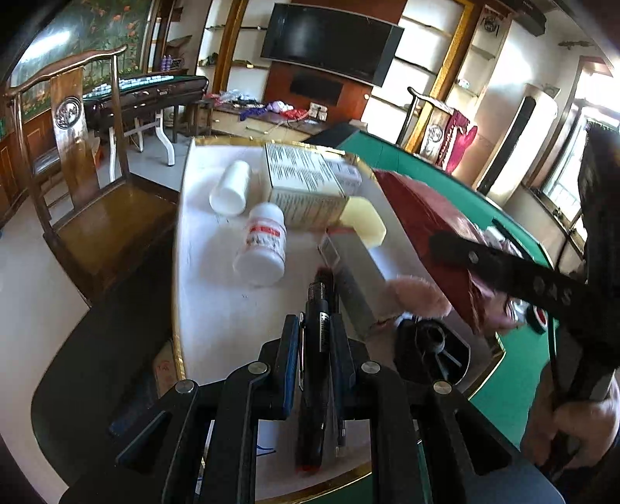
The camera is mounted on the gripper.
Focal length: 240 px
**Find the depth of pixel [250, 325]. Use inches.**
5.7

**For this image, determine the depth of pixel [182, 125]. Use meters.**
1.835

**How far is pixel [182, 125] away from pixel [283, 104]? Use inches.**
40.9

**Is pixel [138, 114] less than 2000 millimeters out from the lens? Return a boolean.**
True

